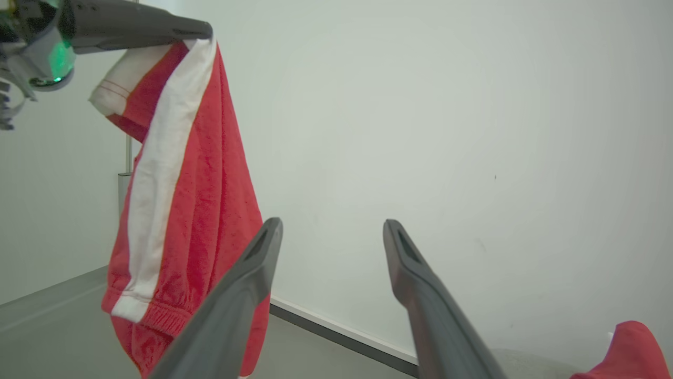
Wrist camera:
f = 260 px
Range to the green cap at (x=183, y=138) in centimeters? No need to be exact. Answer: No green cap visible
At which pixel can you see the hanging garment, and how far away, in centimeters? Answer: (x=194, y=210), 18 cm
